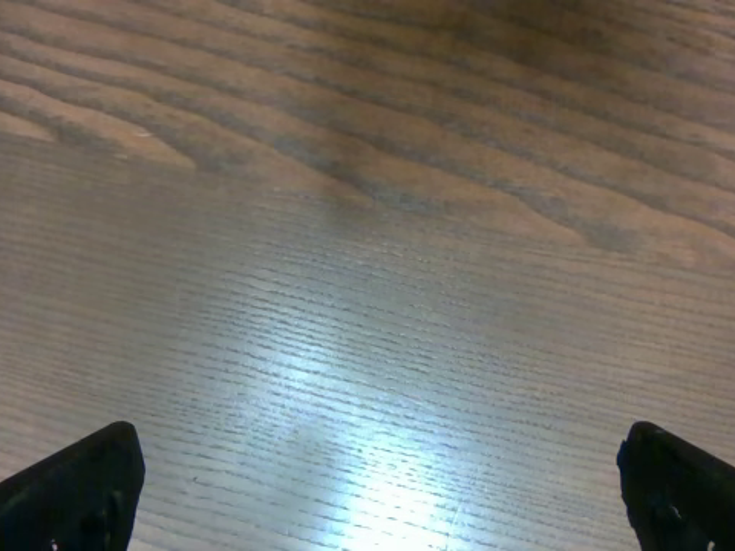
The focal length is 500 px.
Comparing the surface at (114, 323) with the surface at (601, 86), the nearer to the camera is the surface at (601, 86).
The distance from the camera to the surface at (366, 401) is 21.8 centimetres.
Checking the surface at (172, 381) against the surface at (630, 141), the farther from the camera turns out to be the surface at (172, 381).
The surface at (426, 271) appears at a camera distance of 20.6 centimetres.
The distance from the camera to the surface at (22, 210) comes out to 21.3 centimetres.
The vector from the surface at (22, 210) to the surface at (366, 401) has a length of 16.9 centimetres.
